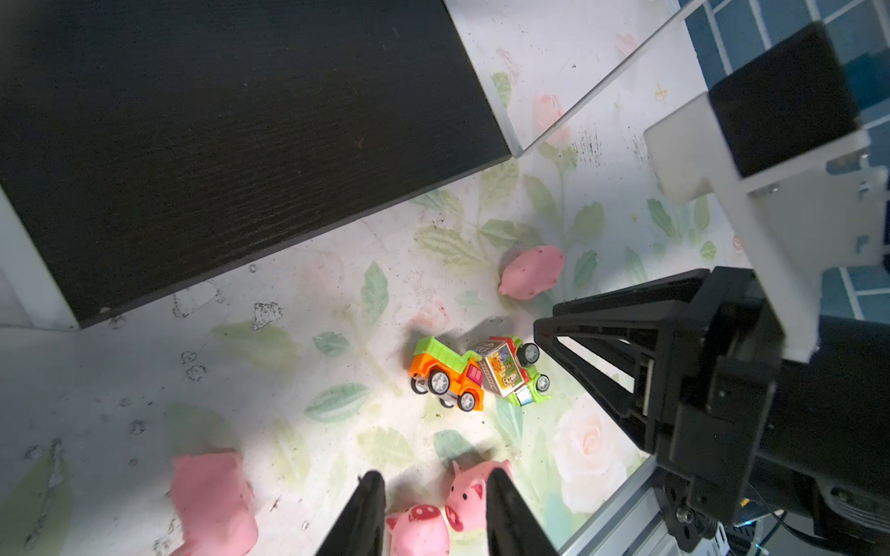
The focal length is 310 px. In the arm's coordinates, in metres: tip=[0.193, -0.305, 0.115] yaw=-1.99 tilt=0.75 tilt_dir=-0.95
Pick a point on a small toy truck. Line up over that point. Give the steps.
Small toy truck: pixel (496, 367)
Where the gripper would land: (361, 415)
Gap right in the image ≈ 0.080 m
Gap up in the image ≈ 0.025 m
Image right, in the arm's axes = (cos(yaw), sin(yaw)) = (cos(-1.99), sin(-1.99)) = (-0.407, -0.913)
Image up, in the arm's axes = (-sin(yaw), cos(yaw)) = (0.913, -0.407)
Move = gap right × image right + gap up × image up = 0.080 × (-0.407, -0.913) + 0.025 × (0.913, -0.407) = (-0.010, -0.083) m
Target = tip + move = (0.193, -0.305) + (-0.010, -0.083) = (0.183, -0.388) m
Distance to move = √((-0.010)² + (-0.083)²) = 0.084 m
Lined up to begin with (within 0.02 m)? 0.084 ≥ 0.02, so no
